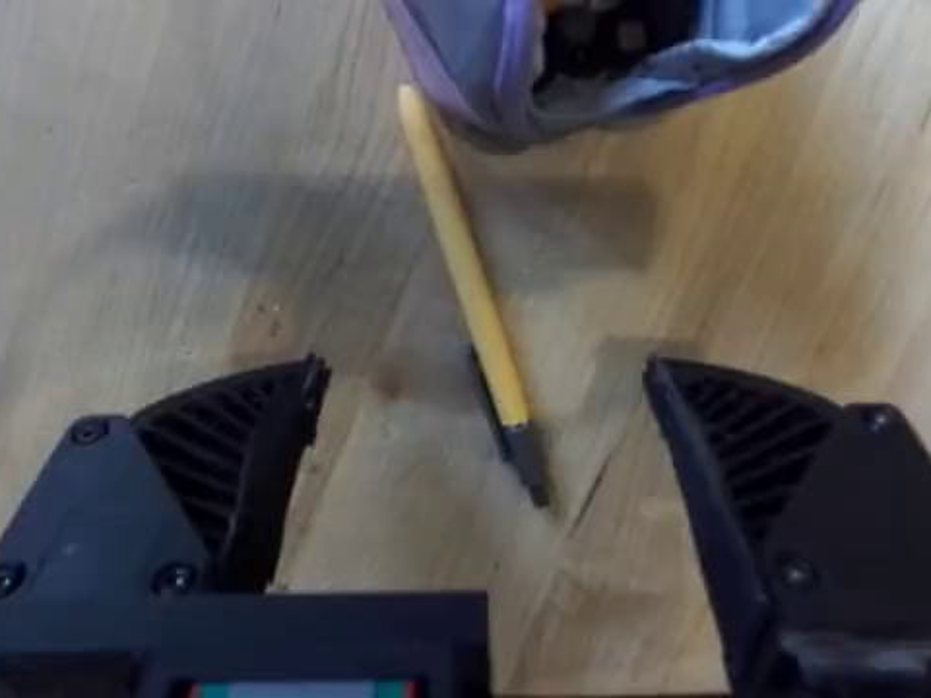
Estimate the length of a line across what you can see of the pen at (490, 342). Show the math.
True span ~ 14.6 cm
Edge pixels: (411, 86), (542, 507)
Span in the image = sqrt((542 - 411)**2 + (507 - 86)**2) = 441 px
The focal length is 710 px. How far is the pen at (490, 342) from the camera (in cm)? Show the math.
Distance = focal length * true span / span in the image = 710 * 14.6 / 441 = 23.5 cm
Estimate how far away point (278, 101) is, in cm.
21.1
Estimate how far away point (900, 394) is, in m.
0.269
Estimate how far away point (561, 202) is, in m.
0.231
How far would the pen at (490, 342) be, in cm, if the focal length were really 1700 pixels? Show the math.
Distance = focal length * true span / span in the image = 1700 * 14.6 / 441 = 56.3 cm
